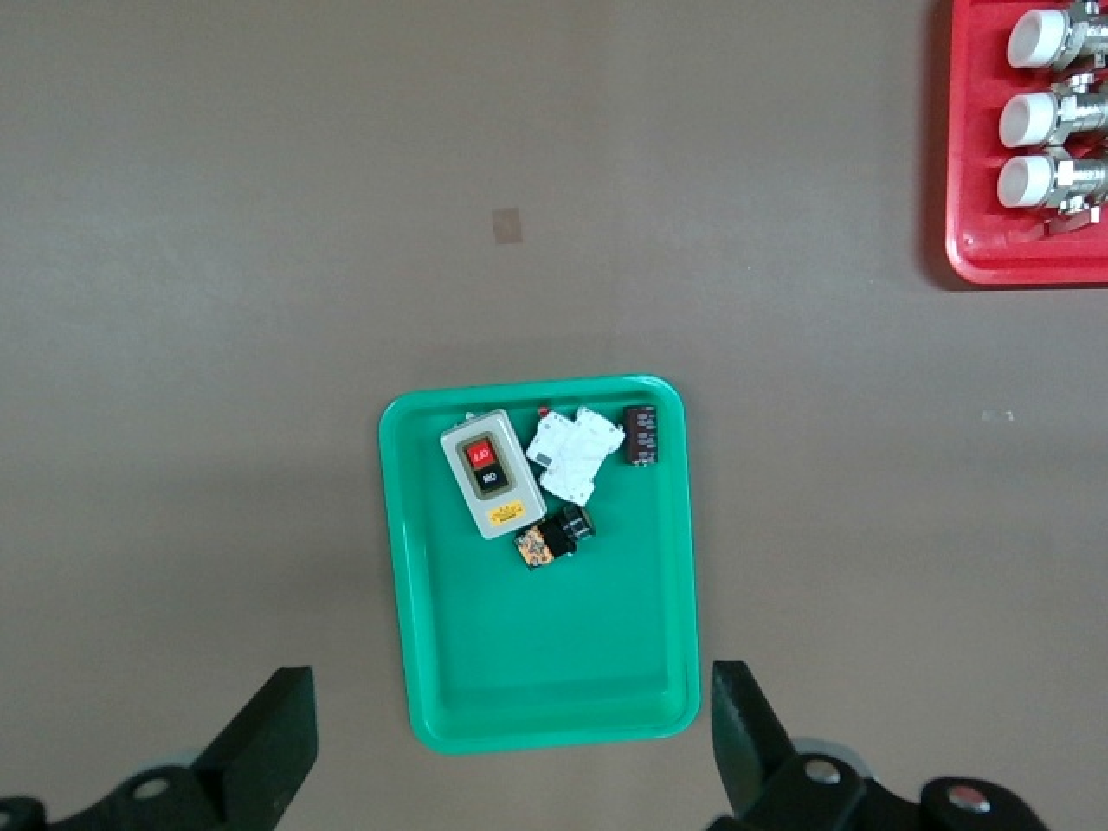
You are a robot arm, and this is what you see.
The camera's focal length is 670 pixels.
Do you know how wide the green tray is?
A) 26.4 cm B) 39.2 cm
A) 26.4 cm
